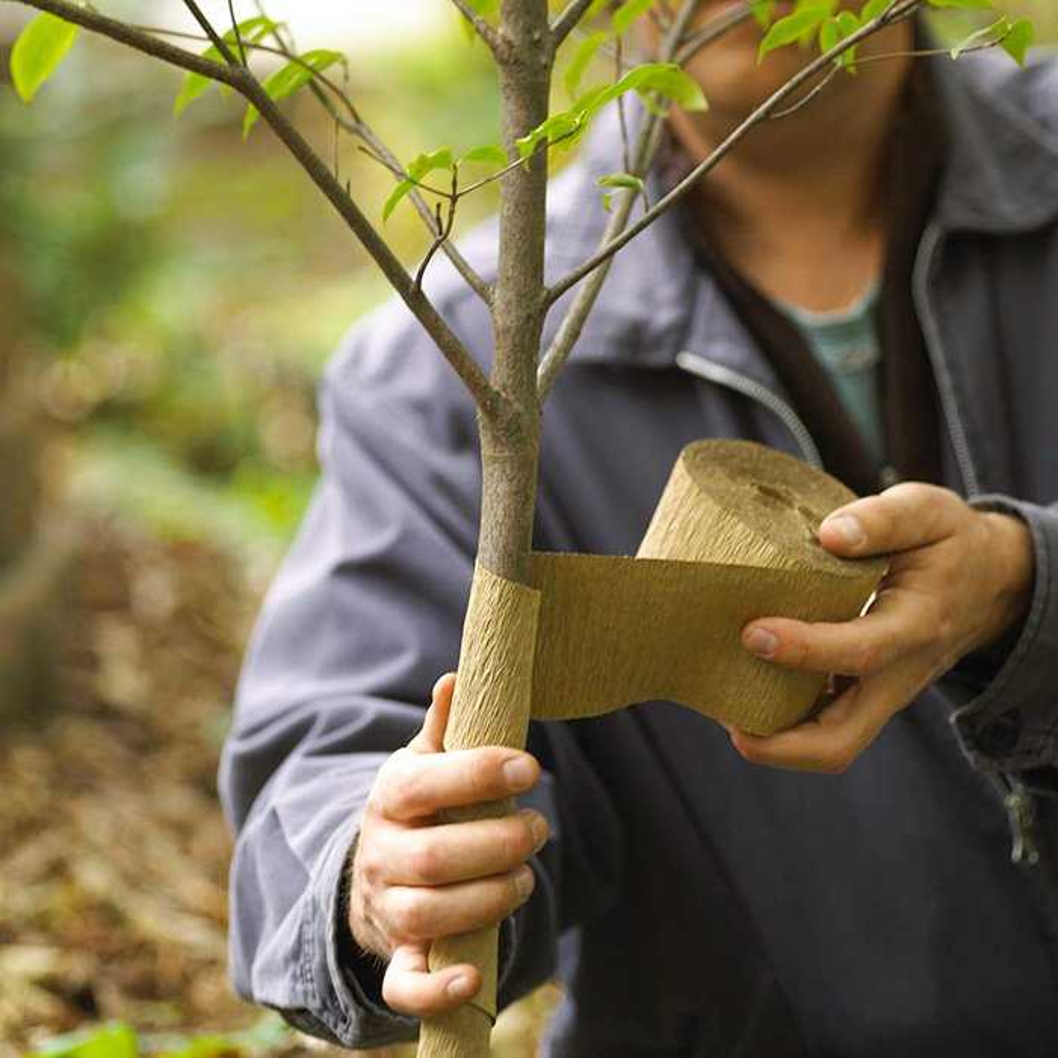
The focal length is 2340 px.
Prompt: How far off is the tree branch located at 393,167 from whoever took this picture?
Response: 845 millimetres from the camera.

Prompt: Which is more close to camera, the surface at 679,242 or the surface at 709,637?
Response: The closer one is the surface at 709,637.

Prompt: Let me know the depth of the surface at 357,671.
Response: 1154 millimetres from the camera.

Prompt: Straight-line distance, the surface at 679,242 to the tree branch located at 393,167?
Response: About 439 millimetres, straight-line.

Prompt: Camera distance of the surface at 975,680?
Response: I'd say 1042 millimetres.

